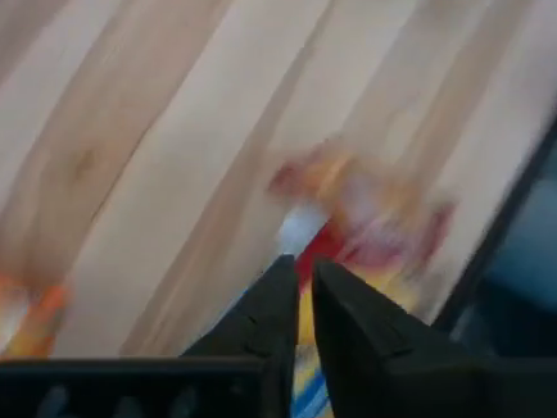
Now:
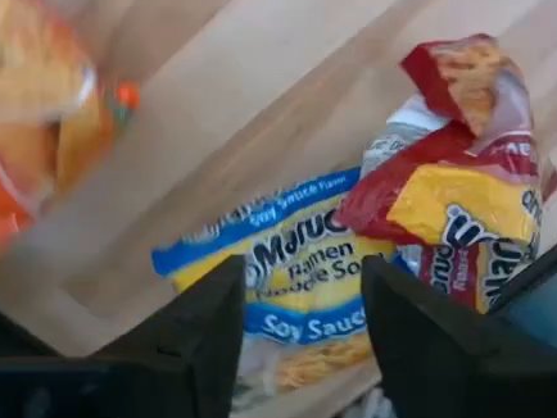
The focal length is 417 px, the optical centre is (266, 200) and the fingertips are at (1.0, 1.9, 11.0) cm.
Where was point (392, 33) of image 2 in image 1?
[264, 145]
